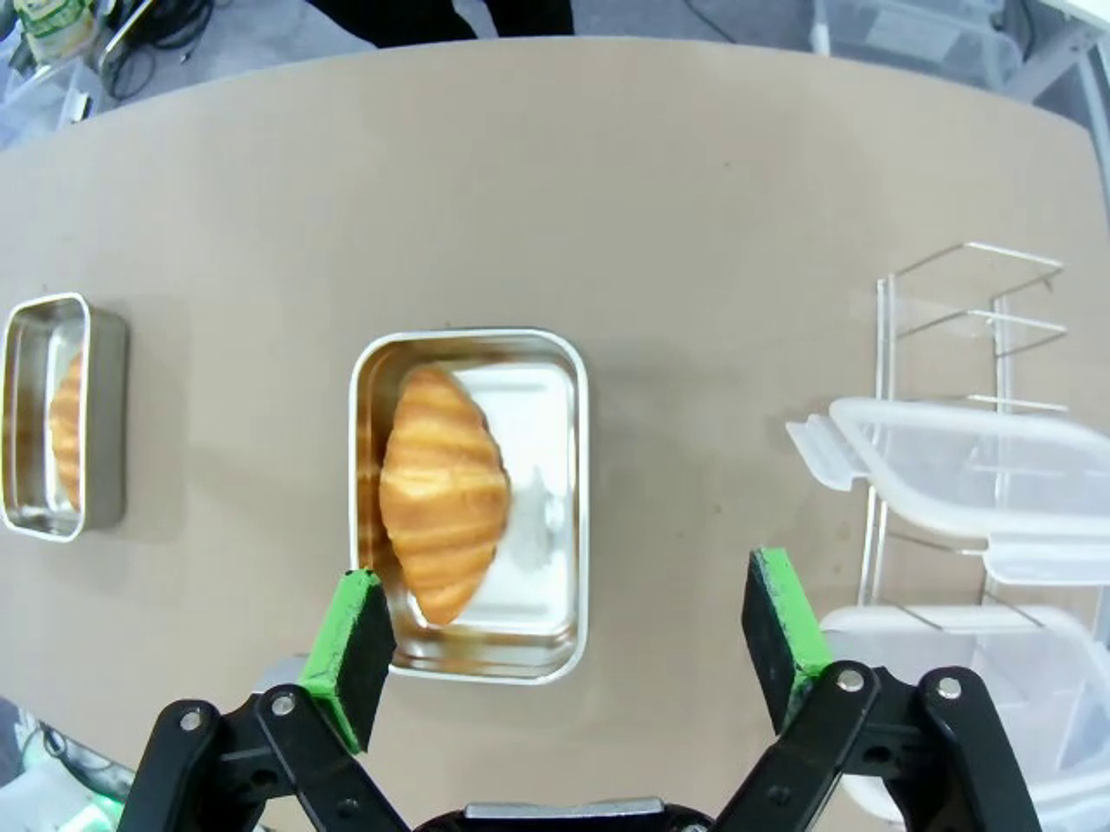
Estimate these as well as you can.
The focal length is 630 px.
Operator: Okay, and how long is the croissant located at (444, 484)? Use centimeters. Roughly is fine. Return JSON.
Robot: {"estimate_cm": 15}
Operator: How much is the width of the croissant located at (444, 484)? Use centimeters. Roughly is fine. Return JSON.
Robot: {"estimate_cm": 7}
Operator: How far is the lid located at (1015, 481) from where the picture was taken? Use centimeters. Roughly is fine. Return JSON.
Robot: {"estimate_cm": 33}
